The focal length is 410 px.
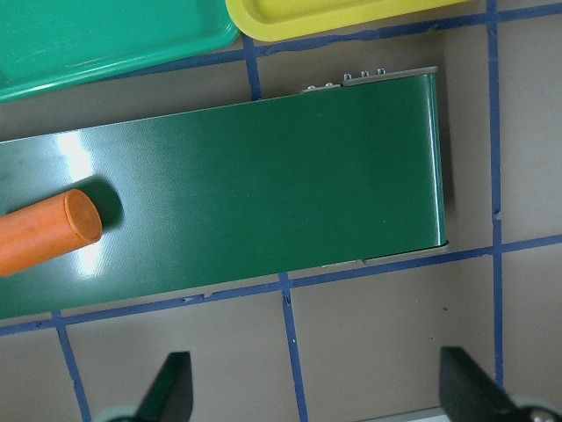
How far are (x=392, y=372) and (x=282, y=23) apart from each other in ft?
1.293

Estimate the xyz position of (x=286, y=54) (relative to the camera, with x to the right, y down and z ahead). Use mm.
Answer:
(4, -148, 385)

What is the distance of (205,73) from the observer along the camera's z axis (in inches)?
15.17

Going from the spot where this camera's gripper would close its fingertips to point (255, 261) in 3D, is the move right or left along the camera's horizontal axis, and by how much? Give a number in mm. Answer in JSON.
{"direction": "left", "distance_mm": 35}

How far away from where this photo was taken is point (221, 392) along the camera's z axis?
18.45 inches

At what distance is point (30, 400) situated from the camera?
0.455m

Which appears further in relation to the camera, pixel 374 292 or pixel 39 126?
pixel 374 292

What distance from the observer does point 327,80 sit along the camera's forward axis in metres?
0.394

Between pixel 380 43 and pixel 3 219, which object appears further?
pixel 380 43

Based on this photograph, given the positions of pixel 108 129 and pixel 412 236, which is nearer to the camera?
pixel 108 129

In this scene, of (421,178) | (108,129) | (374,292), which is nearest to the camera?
(108,129)

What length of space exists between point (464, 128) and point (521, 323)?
24.2 centimetres

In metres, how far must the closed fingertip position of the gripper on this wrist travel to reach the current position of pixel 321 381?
0.346

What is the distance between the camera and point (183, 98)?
0.390 meters

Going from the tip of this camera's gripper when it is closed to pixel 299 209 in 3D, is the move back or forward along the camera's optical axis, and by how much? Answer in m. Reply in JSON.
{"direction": "forward", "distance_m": 0.190}

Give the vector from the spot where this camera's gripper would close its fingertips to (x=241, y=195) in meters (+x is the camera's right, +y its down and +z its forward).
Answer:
(-0.047, -0.071, 0.185)

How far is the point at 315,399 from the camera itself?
48.0cm

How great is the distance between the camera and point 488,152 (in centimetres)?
42.1

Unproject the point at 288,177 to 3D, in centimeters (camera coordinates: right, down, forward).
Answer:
(0.5, -2.9, 34.4)

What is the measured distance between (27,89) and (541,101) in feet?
1.603

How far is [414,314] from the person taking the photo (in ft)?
1.512

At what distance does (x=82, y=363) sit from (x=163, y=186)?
0.248m

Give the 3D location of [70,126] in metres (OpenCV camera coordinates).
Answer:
(-0.203, -0.081, 0.390)

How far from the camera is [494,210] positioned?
437mm

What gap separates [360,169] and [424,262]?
0.163m

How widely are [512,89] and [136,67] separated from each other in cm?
36.1

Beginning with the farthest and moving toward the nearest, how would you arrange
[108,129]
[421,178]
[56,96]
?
1. [56,96]
2. [421,178]
3. [108,129]
